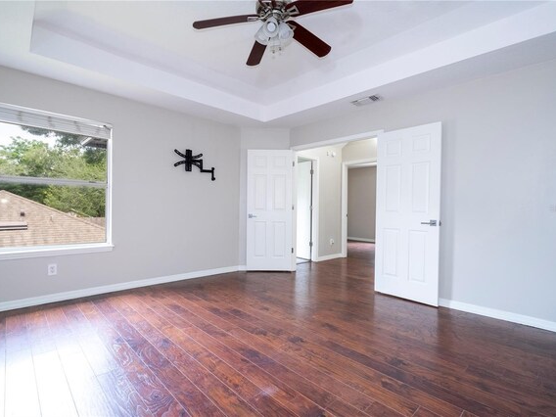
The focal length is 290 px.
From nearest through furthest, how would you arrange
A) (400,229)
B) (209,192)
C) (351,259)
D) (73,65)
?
(73,65)
(400,229)
(209,192)
(351,259)

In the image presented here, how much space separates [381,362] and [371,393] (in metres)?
0.40

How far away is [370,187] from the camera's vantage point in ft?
32.4

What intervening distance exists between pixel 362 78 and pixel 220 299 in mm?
3096

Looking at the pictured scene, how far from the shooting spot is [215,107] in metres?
4.01

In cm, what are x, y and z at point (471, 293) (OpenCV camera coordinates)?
(208, 91, 318)

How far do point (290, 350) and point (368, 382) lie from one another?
613 millimetres

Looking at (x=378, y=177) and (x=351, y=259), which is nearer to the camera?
(x=378, y=177)

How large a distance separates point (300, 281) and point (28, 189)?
3.54m

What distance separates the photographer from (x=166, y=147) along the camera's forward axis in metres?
4.12

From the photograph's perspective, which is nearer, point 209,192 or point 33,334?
point 33,334

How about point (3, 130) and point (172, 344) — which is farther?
point (3, 130)

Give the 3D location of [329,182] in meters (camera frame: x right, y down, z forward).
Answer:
(1.09, -0.55, 6.20)

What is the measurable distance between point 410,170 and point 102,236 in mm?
3911

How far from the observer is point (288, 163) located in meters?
4.97

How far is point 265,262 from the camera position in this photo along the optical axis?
4.96m

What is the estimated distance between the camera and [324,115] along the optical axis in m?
4.39

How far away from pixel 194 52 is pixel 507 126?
3.31 m

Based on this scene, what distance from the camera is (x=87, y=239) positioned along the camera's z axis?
139 inches

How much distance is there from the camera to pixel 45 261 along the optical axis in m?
3.16

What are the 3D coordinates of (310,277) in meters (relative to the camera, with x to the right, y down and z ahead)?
(0.51, 1.09, 4.62)

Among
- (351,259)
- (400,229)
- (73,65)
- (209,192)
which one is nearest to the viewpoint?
(73,65)

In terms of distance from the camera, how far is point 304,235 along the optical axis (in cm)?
619
